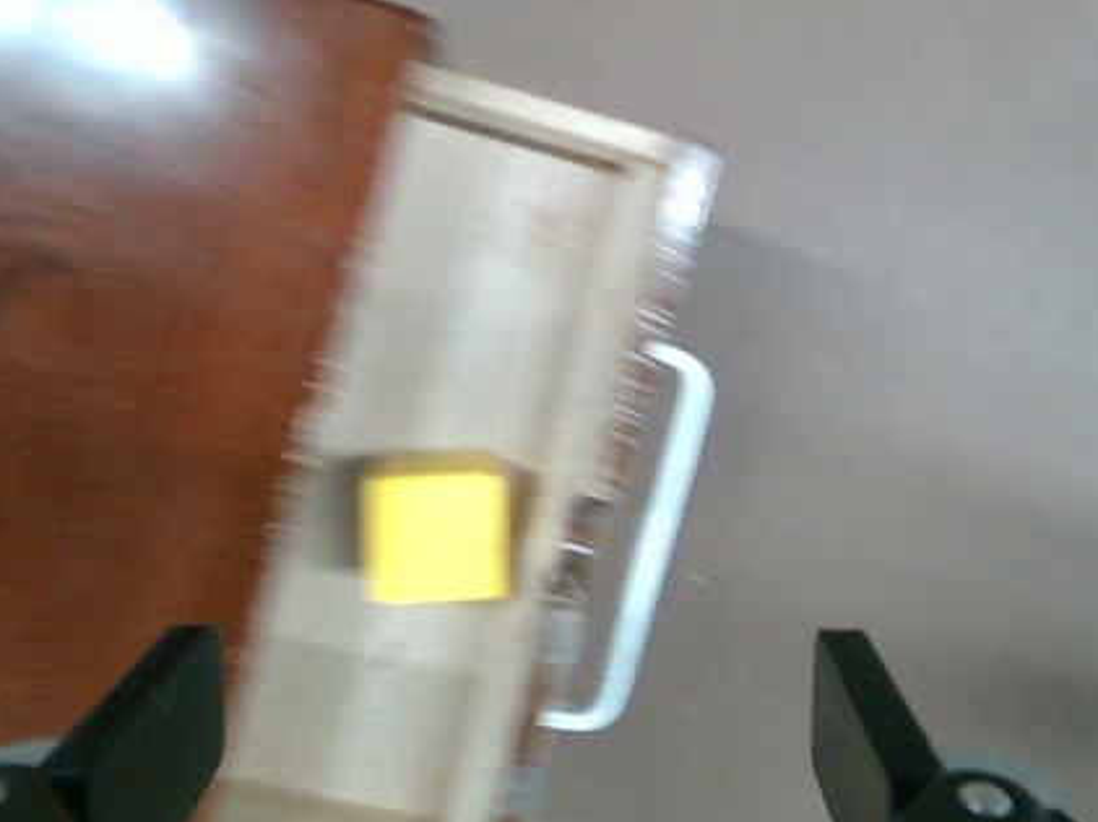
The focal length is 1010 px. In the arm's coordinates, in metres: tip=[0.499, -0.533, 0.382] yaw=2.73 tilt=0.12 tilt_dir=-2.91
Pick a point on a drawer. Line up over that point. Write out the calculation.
Drawer: at (493, 417)
Spot straight below the gripper: (498, 434)
Offset right in the picture: about -0.002 m
Offset up in the picture: about 0.007 m
Picture right, in the arm's axes = (cos(yaw), sin(yaw)) = (cos(2.73), sin(2.73)) = (-0.916, 0.400)
Picture up, in the arm's axes = (-sin(yaw), cos(yaw)) = (-0.400, -0.916)
Move = offset right * picture right + offset up * picture up = -0.002 * (-0.916, 0.400) + 0.007 * (-0.400, -0.916) = (-0.001, -0.007) m
New position = tip + move = (0.499, -0.533) + (-0.001, -0.007) = (0.498, -0.540) m
Distance to move = sqrt((-0.001)^2 + (-0.007)^2) = 0.007 m
Lined up to begin with (within 0.02 m)? 0.007 < 0.02, so yes
